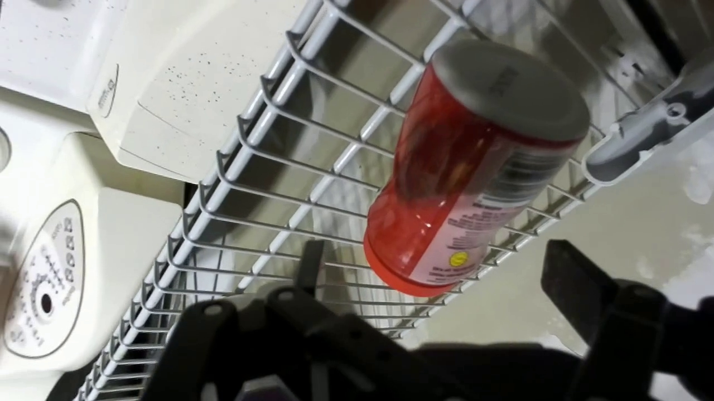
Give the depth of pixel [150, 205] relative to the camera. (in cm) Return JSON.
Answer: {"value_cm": 51}
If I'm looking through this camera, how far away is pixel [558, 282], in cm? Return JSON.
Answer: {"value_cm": 15}
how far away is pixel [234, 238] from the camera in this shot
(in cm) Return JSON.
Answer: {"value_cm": 25}
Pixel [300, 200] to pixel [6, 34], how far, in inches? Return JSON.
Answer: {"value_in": 15}
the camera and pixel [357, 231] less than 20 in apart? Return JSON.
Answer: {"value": true}
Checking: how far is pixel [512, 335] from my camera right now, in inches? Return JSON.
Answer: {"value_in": 17}
